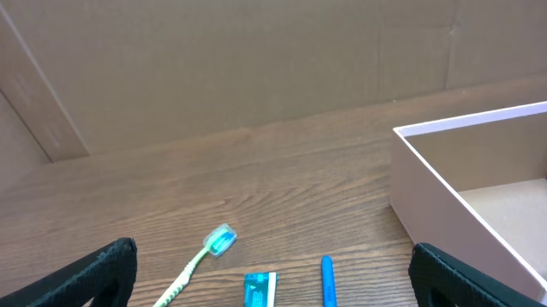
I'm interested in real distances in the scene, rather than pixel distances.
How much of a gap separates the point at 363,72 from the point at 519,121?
1.058ft

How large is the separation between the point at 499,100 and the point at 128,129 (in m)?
0.75

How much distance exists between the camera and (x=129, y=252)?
0.300ft

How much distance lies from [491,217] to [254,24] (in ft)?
1.52

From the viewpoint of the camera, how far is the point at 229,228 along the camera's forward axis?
0.34 meters

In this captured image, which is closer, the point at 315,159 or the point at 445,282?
the point at 445,282

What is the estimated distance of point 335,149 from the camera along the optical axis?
18.58 inches

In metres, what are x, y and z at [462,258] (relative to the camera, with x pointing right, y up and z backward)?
(0.135, -0.075, -0.198)

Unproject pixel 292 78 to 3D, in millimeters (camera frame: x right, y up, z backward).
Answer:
(39, 153, -570)

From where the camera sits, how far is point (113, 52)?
52.6 centimetres

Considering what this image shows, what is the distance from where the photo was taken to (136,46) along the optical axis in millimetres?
523

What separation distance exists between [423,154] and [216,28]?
411 mm

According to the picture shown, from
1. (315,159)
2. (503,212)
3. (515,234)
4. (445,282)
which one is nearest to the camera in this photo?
(445,282)

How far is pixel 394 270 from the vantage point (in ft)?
0.87

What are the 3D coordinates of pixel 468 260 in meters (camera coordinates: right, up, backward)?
(0.135, -0.073, -0.190)

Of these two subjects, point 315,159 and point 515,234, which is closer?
point 515,234

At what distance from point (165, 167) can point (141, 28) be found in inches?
10.16

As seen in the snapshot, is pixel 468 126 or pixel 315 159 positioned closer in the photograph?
pixel 468 126

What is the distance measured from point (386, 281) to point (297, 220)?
122 millimetres

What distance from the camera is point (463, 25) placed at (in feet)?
1.76

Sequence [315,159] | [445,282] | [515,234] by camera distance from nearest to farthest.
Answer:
[445,282]
[515,234]
[315,159]

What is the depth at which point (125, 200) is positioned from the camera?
1.488 ft

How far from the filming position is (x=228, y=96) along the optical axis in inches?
22.90
